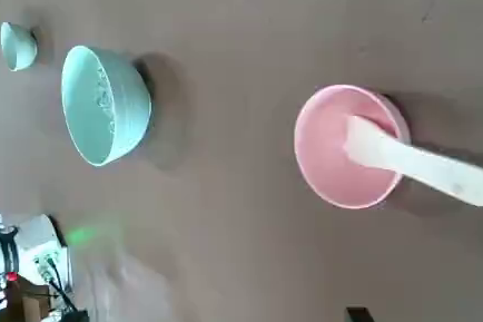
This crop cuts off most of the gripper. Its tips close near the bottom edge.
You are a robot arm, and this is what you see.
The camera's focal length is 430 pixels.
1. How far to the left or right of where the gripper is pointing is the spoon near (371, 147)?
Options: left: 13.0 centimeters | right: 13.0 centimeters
right: 13.0 centimeters
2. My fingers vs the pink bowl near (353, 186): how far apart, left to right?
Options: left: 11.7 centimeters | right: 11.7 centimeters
right: 11.7 centimeters
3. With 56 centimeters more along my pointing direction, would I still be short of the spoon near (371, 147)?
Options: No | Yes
No
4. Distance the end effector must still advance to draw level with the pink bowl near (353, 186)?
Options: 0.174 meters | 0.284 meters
0.284 meters
